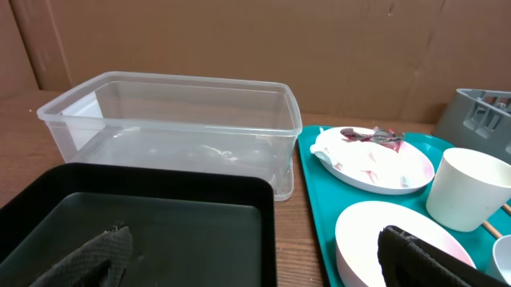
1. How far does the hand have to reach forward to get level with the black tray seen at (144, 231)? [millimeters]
145 mm or so.
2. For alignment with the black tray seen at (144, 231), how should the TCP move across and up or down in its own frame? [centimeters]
It's 12 cm to the left and 14 cm down in the gripper's frame.
